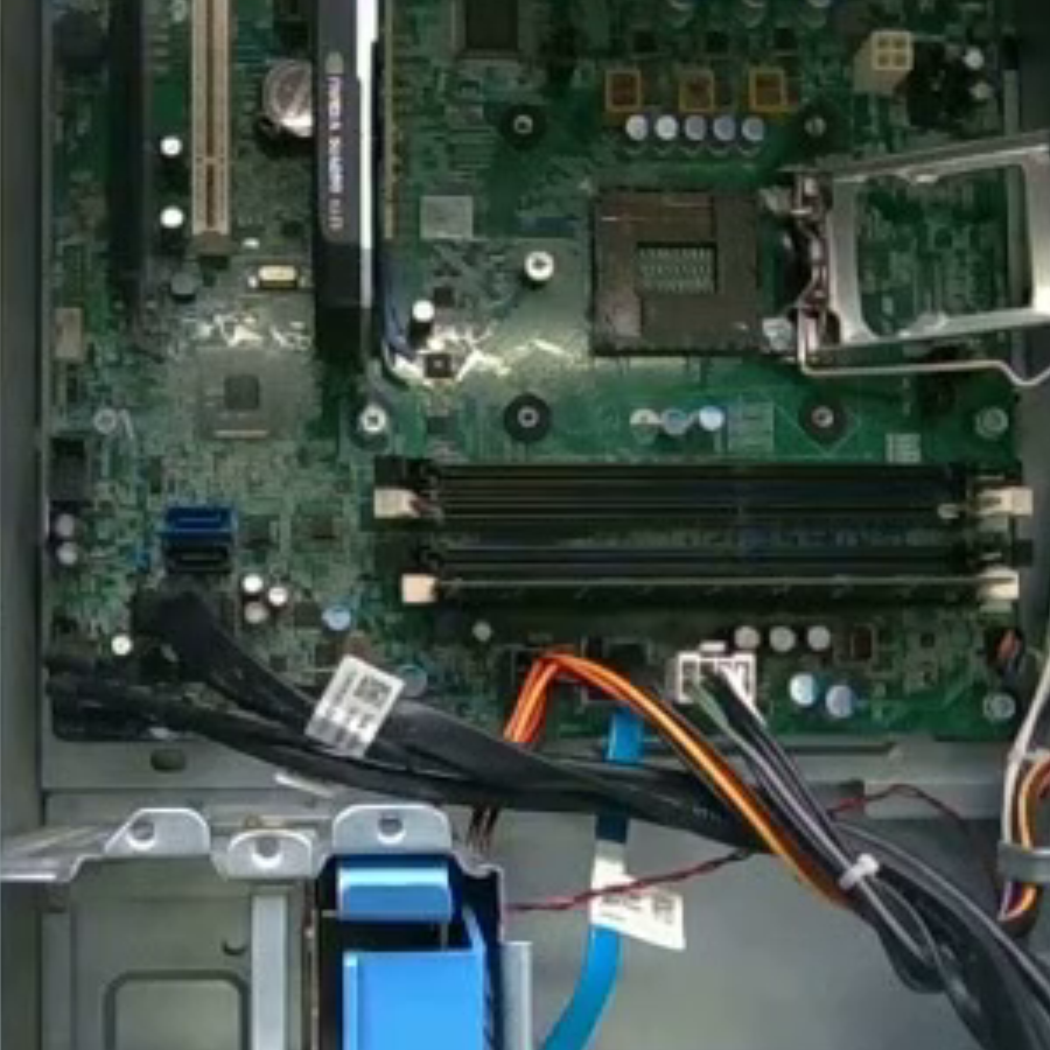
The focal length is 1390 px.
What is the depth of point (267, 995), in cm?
20.6
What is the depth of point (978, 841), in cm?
35.2
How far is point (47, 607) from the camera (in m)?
0.34
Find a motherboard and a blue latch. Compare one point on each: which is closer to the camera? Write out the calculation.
Motherboard: at (432, 246), depth ≈ 34.9 cm
Blue latch: at (414, 1002), depth ≈ 20.3 cm
Compare the depths: 20.3 < 34.9
Answer: blue latch
